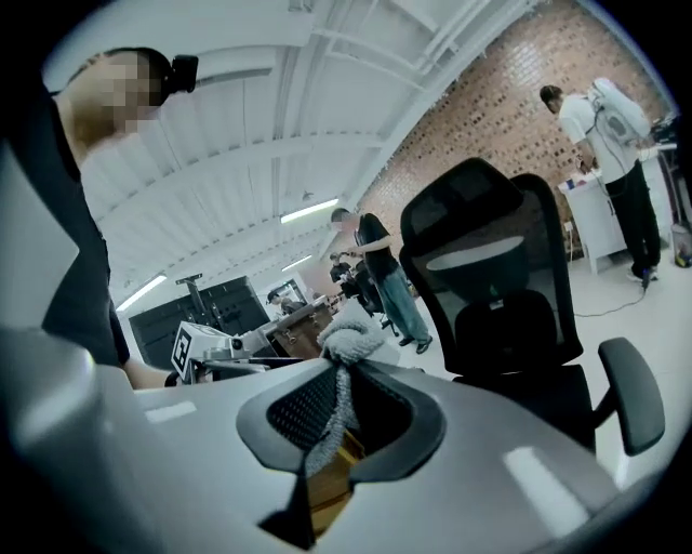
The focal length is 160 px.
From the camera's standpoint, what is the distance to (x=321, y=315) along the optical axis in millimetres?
732

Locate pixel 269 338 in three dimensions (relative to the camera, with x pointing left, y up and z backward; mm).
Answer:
(325, -254, -626)

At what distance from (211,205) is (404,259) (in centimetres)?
257.6

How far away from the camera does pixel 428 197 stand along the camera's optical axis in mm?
434

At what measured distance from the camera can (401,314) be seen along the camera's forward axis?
1700mm

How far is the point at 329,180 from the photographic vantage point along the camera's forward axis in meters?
2.84

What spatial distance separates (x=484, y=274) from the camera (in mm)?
398

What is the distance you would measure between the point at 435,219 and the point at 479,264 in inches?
7.49

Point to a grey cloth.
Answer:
[348, 339]

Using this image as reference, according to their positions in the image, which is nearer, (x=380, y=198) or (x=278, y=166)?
(x=278, y=166)

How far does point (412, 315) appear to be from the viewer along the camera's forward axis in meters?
1.65

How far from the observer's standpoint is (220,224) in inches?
87.71

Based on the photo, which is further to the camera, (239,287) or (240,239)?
(240,239)

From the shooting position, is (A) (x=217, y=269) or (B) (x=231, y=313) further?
(A) (x=217, y=269)

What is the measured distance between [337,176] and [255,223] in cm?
182.3

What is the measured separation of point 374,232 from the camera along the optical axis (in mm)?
1533

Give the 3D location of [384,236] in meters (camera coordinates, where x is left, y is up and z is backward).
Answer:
(-0.357, 0.398, -1.535)

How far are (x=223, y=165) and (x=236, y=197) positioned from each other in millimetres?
771
